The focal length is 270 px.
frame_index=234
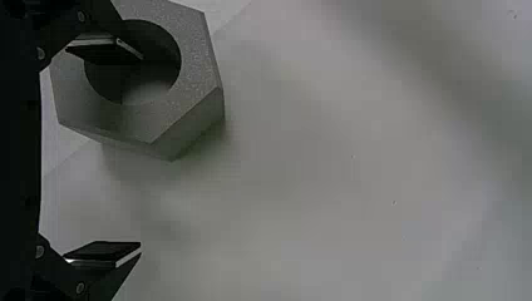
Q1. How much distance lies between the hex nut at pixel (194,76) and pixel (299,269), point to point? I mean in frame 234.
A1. ~5.7 inches

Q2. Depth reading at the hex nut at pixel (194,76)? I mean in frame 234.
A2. ~5.8 inches

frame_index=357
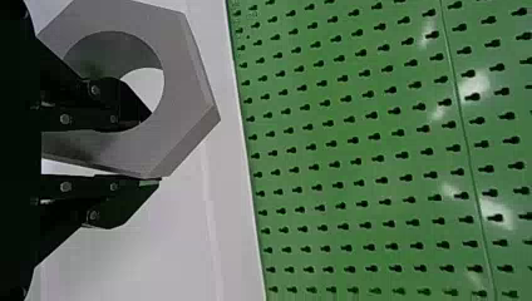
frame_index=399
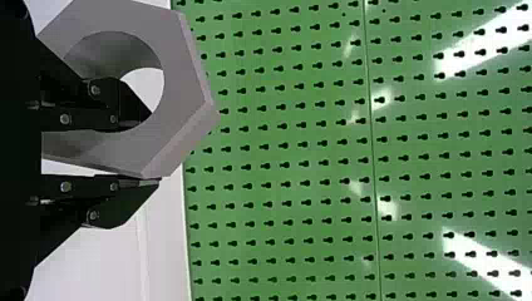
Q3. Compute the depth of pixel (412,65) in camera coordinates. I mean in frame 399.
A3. ~27.4 inches

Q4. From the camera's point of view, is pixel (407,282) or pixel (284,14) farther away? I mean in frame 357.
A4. pixel (284,14)

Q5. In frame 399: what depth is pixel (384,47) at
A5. ~27.7 inches

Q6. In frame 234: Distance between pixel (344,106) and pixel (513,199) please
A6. ~6.4 inches

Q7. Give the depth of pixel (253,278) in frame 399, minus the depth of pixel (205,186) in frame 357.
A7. 5.1 inches

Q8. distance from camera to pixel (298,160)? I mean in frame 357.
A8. ~27.8 inches

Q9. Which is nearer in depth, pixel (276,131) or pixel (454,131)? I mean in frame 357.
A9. pixel (454,131)

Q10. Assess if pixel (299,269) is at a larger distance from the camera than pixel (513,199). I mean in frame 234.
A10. no

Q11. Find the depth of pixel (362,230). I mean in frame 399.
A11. ~27.9 inches

